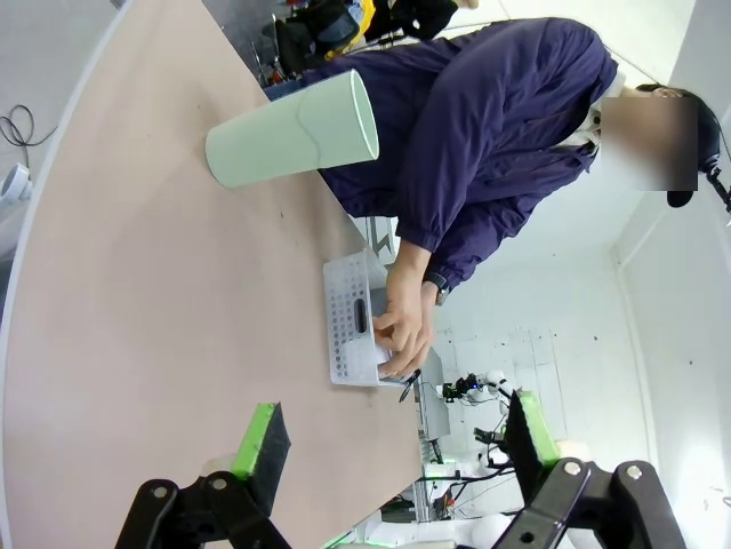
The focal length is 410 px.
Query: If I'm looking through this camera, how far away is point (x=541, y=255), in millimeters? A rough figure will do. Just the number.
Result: 3554
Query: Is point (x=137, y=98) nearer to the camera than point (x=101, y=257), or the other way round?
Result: point (x=101, y=257)
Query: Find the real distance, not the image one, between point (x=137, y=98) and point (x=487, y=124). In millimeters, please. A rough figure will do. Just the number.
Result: 470
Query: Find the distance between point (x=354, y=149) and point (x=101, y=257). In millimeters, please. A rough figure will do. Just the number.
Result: 230
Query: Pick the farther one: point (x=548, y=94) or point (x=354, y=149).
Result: point (x=548, y=94)
